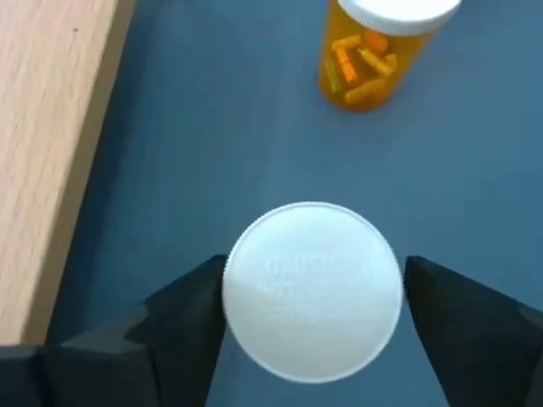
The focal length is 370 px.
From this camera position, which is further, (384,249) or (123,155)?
(123,155)

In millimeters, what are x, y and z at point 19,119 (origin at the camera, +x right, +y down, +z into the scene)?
(-82, -27, 122)

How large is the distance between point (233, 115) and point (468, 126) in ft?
0.399

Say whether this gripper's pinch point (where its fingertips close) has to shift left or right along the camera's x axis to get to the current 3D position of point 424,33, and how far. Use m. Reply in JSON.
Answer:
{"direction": "right", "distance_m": 0.038}

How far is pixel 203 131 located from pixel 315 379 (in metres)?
0.132

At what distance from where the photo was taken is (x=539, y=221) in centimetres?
17.4

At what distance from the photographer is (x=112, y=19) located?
0.439 feet

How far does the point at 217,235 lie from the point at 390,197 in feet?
0.276

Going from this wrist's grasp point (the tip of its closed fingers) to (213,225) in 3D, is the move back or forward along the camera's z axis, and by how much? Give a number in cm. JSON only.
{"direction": "forward", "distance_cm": 6.0}

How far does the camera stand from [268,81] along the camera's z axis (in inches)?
7.41

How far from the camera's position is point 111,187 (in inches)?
6.78

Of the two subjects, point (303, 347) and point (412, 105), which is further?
point (412, 105)

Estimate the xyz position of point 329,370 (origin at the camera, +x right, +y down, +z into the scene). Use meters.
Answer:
(0.013, 0.036, 0.078)

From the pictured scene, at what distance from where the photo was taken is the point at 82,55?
129 mm

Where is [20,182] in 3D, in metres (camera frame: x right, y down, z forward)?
(-0.078, -0.006, 0.116)

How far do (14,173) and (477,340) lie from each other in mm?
135

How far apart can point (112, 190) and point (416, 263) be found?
0.450ft

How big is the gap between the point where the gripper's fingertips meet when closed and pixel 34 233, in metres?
0.086

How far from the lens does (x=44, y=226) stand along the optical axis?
0.369 ft

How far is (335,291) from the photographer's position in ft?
0.269

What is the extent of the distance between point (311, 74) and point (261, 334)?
0.148 metres

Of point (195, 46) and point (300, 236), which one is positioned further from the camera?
point (195, 46)

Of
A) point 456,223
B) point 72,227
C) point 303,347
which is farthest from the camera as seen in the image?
point 456,223

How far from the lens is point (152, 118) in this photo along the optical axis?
18.2 centimetres

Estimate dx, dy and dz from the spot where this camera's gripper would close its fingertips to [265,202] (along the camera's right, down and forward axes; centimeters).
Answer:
(-1.7, -2.0, 6.3)

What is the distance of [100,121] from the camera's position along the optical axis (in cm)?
13.6

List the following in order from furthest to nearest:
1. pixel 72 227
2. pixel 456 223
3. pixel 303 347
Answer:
pixel 456 223, pixel 72 227, pixel 303 347
